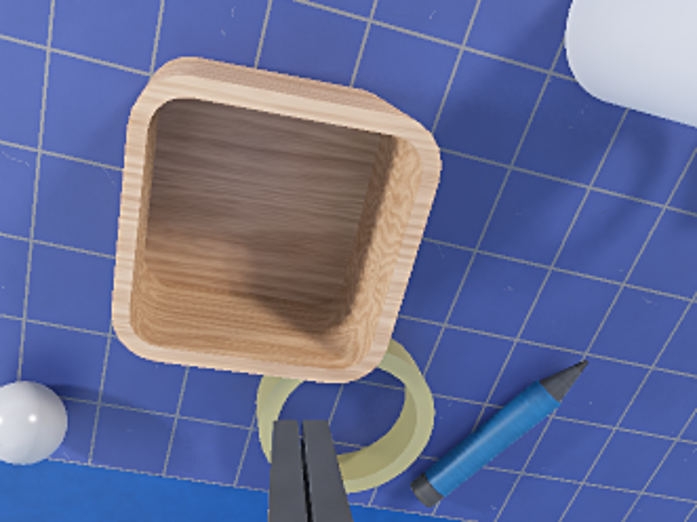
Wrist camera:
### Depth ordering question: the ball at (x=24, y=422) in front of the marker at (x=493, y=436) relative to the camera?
yes

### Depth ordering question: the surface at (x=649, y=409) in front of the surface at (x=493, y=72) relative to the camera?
no

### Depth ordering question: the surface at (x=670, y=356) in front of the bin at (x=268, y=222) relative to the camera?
no

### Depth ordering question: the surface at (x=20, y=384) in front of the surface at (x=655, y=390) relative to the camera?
yes

